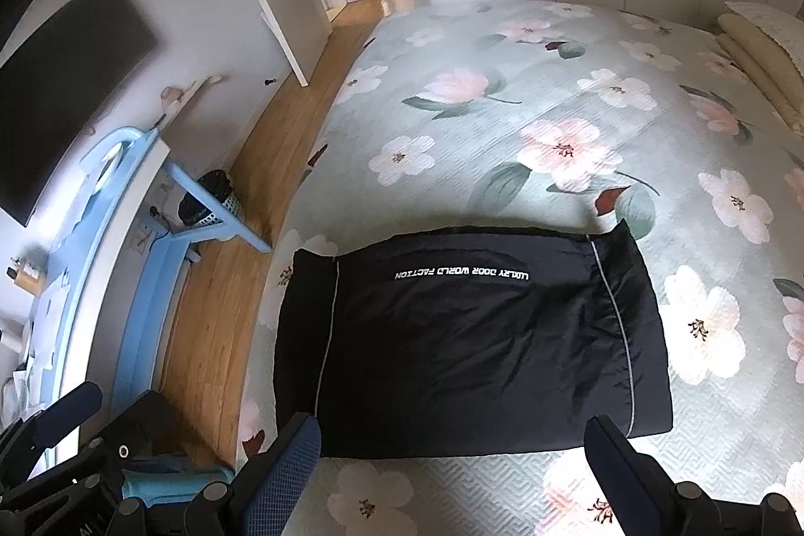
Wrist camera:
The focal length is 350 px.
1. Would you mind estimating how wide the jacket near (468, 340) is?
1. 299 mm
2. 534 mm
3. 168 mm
1. 299 mm
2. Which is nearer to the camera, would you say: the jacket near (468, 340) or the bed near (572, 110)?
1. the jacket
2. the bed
1. the jacket
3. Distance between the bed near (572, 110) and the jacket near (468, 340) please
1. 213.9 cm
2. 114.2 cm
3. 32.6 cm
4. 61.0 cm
4. 61.0 cm
